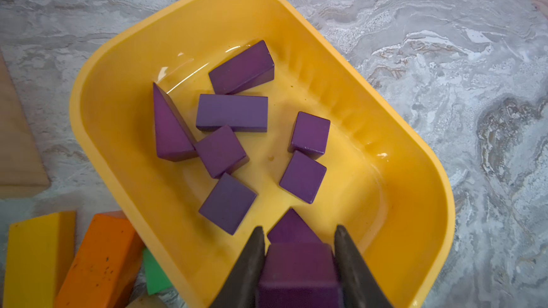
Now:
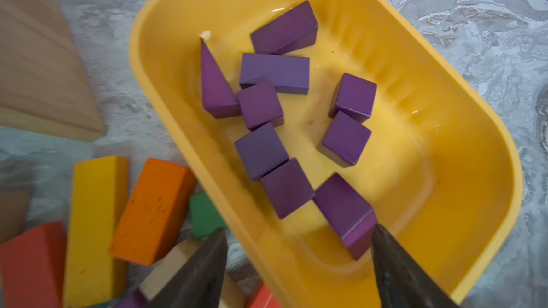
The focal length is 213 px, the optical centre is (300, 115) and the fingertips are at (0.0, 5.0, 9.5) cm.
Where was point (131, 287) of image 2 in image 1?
out of view
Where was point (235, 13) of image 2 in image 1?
[191, 54]
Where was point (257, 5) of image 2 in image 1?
[214, 44]
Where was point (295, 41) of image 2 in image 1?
[253, 79]
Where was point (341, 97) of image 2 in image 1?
[296, 136]
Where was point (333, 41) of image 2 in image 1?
[291, 76]
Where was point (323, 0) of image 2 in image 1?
[279, 39]
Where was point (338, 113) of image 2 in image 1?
[295, 151]
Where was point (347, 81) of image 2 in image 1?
[302, 120]
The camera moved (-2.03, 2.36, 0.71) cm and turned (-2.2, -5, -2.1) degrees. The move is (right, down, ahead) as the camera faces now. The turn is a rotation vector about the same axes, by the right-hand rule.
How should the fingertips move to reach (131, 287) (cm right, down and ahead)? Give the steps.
Match in image 1: out of view, so can't triangulate
Depth by eye ≈ 15.3 cm
Right of the camera ≈ -12.2 cm
Down from the camera ≈ 11.7 cm
From the fingertips = (right, down, depth) − fingertips = (-12.2, 11.7, 15.3) − (0.0, 5.0, 9.5) = (-12.2, 6.7, 5.8) cm
Would closing now pinch that exact spot? no
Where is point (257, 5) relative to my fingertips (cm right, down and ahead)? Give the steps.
Match in image 1: (214, 44)
Lens distortion: small
Without the rotation = (214, 44) rotated by (2.2, 5, 2.1) degrees = (237, 34)
Disparity in y = 34 − 5 = 29 px
Pixels from centre = 34 − 115 = -81 px
Depth = (focal length × move down − pixels from centre × move ahead) / disparity = (213 × 2.36 − (-81) × 0.71) / 29 = (502.68 − (-57.51)) / 29 = 560.19 / 29 = 19.3 cm
Right of the camera ≈ -3.9 cm
Down from the camera ≈ -9.4 cm
From the fingertips = (right, down, depth) − fingertips = (-3.9, -9.4, 19.3) − (0.0, 5.0, 9.5) = (-3.9, -14.4, 9.8) cm
Would closing now pinch that exact spot? no
